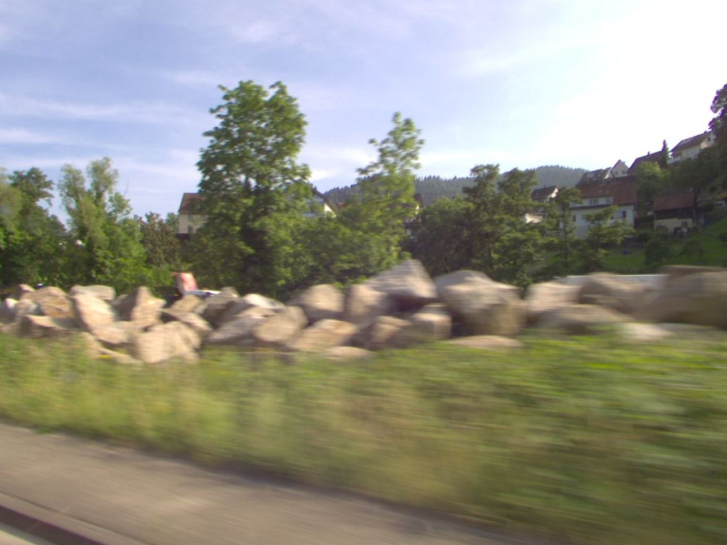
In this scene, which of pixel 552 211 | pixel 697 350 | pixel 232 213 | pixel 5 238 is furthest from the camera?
pixel 552 211

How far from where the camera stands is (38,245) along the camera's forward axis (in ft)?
118

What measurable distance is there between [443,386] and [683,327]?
10.6 feet

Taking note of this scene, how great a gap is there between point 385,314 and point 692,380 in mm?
5723

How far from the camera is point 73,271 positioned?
39120 millimetres

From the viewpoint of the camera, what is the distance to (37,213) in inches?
1642

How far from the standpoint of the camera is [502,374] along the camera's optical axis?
5.40 meters

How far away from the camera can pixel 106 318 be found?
39.7ft

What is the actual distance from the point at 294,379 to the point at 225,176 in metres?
25.9

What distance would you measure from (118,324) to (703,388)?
10.8 meters

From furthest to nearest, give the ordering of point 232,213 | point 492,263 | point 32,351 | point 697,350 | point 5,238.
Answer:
1. point 492,263
2. point 5,238
3. point 232,213
4. point 32,351
5. point 697,350

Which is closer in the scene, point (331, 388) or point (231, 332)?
point (331, 388)

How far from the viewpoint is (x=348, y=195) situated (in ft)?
93.8

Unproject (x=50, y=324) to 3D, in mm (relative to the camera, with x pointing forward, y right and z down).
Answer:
(11707, -6711, 1062)

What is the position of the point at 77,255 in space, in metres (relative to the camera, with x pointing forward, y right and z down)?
(39.33, -20.45, -1.19)

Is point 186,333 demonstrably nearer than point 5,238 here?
Yes

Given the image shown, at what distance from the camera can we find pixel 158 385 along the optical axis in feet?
21.2

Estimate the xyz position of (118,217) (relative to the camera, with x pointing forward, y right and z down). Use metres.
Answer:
(40.73, -18.04, -3.89)

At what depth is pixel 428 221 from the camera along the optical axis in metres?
78.5

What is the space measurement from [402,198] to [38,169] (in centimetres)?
2948

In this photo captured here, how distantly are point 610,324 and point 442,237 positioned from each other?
66598 mm

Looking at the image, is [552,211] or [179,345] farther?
[552,211]

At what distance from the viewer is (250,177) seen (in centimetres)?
3254
